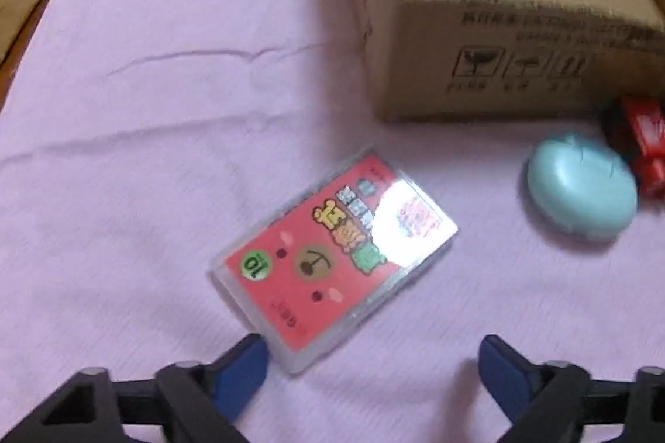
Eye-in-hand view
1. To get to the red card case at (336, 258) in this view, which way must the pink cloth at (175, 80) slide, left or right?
right
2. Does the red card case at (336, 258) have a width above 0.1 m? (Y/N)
N
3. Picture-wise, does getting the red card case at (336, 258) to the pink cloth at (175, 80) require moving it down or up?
up
